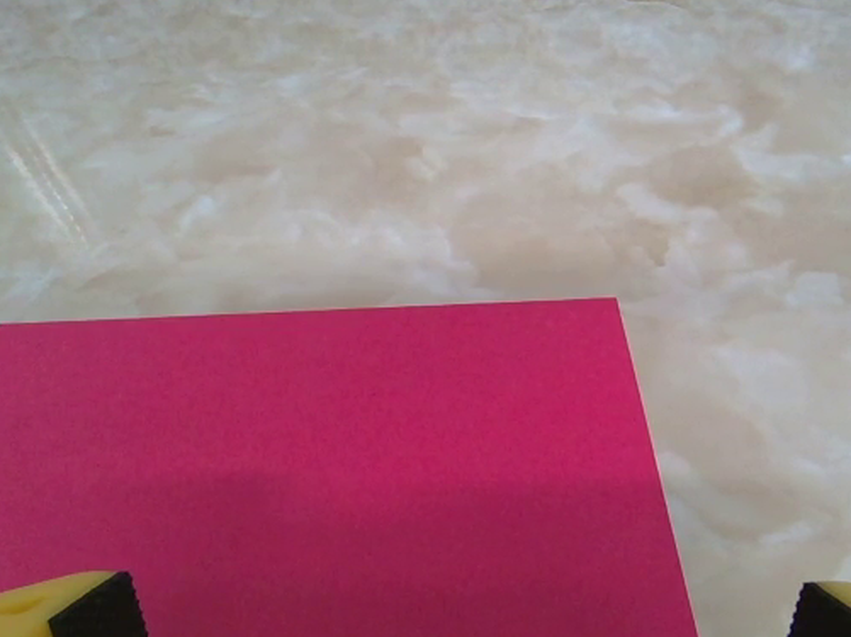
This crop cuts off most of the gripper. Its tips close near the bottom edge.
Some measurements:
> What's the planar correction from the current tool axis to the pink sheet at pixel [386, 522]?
Left 0.7 inches / down 1.3 inches
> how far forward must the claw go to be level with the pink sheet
2.4 inches
